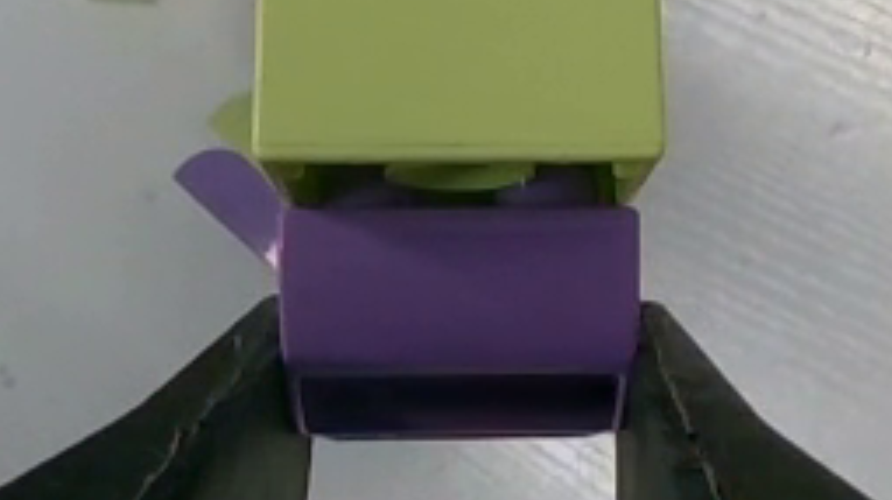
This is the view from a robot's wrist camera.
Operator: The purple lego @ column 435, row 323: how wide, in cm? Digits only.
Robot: 3.1
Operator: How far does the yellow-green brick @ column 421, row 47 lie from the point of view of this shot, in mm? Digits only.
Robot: 107
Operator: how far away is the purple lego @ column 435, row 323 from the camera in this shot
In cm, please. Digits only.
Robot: 12.2
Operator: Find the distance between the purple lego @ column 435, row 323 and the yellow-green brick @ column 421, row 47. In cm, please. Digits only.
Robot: 2.8
